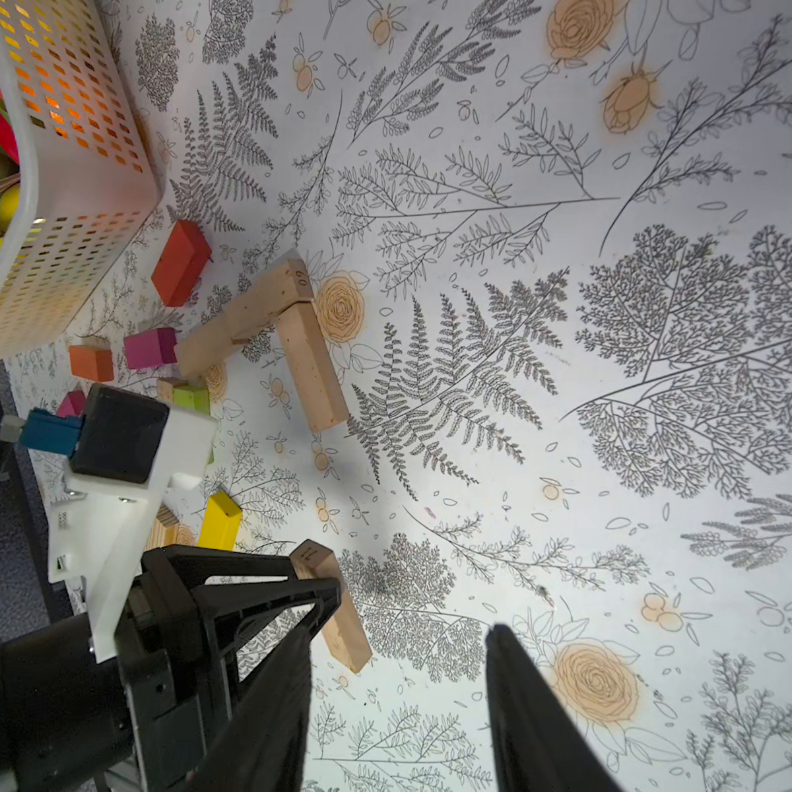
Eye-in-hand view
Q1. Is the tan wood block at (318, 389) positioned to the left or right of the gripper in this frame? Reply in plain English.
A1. Horizontally, the tan wood block at (318, 389) is offset from the gripper to the left.

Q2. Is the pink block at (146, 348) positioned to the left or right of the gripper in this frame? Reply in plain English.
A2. Horizontally, the pink block at (146, 348) is offset from the gripper to the left.

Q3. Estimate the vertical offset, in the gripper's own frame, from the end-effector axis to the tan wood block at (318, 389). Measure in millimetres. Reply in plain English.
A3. In the gripper's own frame, the vertical correction needed to align with the tan wood block at (318, 389) is 32 mm down.

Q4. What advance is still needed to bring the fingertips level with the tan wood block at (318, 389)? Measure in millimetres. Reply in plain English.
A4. Moving straight along its axis, the tool tip reaches the level of the tan wood block at (318, 389) after 191 mm.

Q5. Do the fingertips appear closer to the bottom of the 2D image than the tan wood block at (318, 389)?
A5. Yes.

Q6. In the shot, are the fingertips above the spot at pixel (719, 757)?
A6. Yes.

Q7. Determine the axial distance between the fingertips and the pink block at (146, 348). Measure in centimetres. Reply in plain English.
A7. Along the gripper's pointing direction, the pink block at (146, 348) lies ahead of the fingertips by 30.1 cm.

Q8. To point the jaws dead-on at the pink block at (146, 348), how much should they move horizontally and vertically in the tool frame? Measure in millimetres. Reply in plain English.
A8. The alignment correction needed for the pink block at (146, 348) in the gripper's frame is 218 mm left and 48 mm down.

